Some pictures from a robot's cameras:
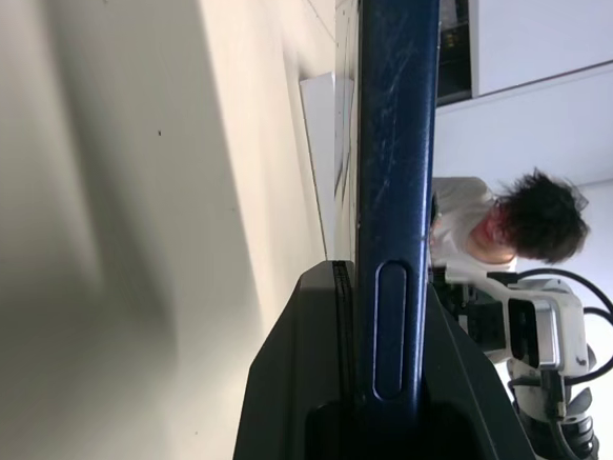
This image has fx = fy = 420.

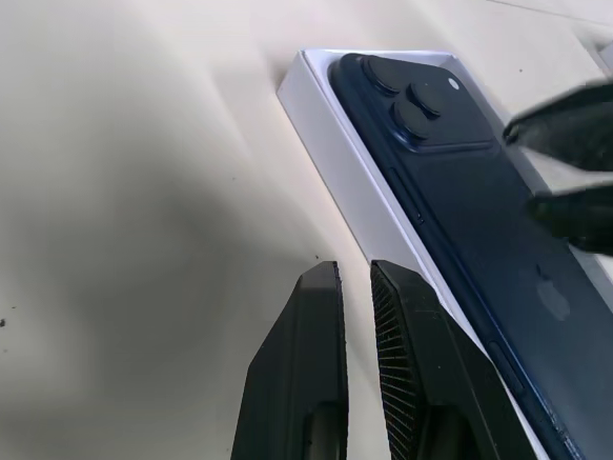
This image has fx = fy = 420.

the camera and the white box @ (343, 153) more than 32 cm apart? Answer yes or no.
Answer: no
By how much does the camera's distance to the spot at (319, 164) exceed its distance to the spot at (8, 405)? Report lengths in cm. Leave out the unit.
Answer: 6.8
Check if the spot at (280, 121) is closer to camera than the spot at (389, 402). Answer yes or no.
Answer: no
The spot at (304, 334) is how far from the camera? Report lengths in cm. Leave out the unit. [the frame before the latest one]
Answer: 6.8
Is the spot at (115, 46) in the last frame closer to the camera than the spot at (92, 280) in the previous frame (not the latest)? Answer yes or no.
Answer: no
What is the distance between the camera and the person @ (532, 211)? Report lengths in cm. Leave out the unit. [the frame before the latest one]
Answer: 93.9
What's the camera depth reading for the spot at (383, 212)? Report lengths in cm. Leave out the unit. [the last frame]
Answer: 12.9
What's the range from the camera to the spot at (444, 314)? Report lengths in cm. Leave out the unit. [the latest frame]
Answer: 7.2
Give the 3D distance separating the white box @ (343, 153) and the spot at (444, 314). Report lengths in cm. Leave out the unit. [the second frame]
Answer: 7.7
